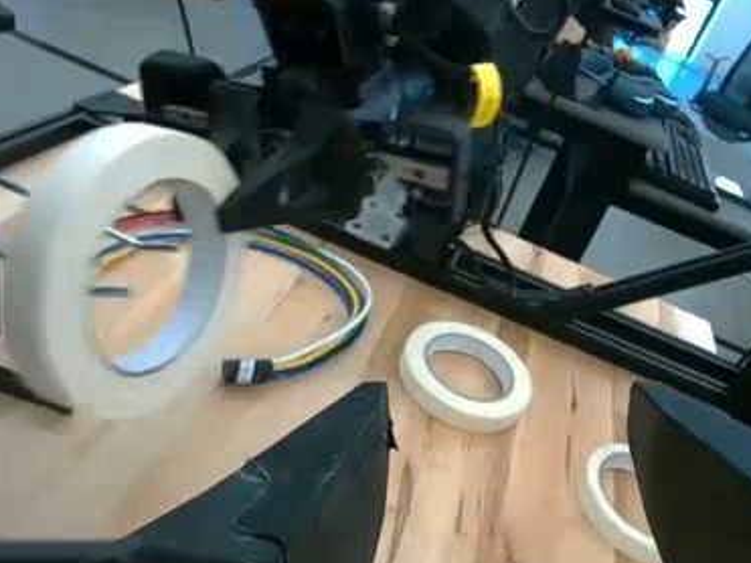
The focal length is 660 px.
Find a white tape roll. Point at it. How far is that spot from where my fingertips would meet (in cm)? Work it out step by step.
Where the fingertips would meet: at (517, 419), depth ~ 11.0 cm
White tape roll: at (134, 156), depth ~ 23.6 cm
Ahead = object depth - fingertip depth = 23.6 - 11.0 = 12.6 cm
Right of the fingertips ~ -12.7 cm
Down from the fingertips ~ -7.2 cm
Total distance = sqrt(ahead**2 + right**2 + down**2) = sqrt(12.6**2 + (-12.7)**2 + (-7.2)**2) = 19.3 cm
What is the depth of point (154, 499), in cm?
38.1
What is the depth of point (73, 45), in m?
2.89
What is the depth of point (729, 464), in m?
0.07
